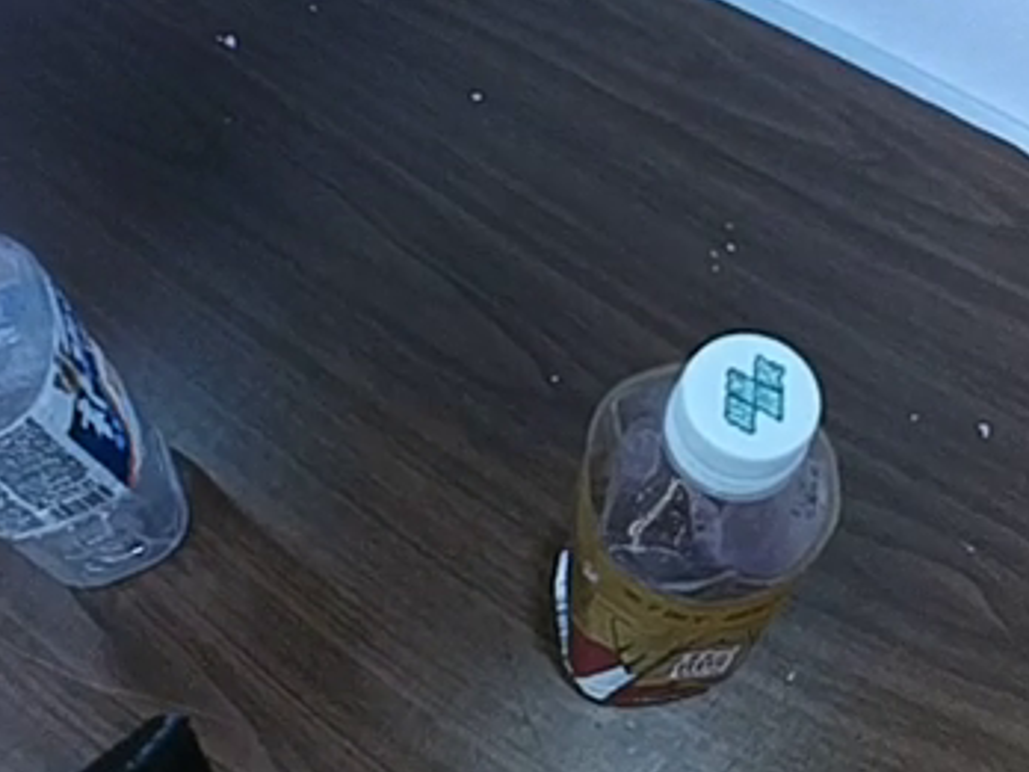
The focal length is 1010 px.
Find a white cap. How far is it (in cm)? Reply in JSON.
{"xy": [743, 403], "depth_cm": 19.8}
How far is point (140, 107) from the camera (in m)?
0.460
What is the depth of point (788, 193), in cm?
46.2
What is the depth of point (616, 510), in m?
0.225
